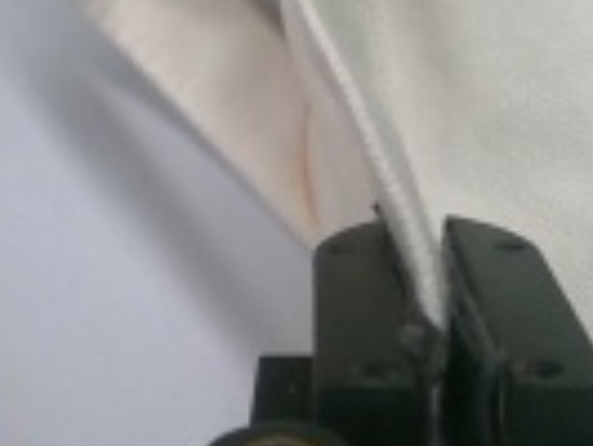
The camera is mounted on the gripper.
**Question:** Could you estimate how far the cloth at <510, 51> is from the camera?
**Answer:** It's about 14.6 cm away.

**Question:** Could you estimate how far the surface at <238, 292> is from the camera?
**Answer:** It's about 17.0 cm away.

**Question:** Could you estimate how far the surface at <430, 323> is from the camera?
**Answer:** It's about 9.0 cm away.

**Question:** Could you estimate how far the surface at <399, 381> is from the camera?
**Answer:** It's about 7.9 cm away.

**Question:** Could you estimate how far the surface at <541, 332> is from the camera?
**Answer:** It's about 8.2 cm away.

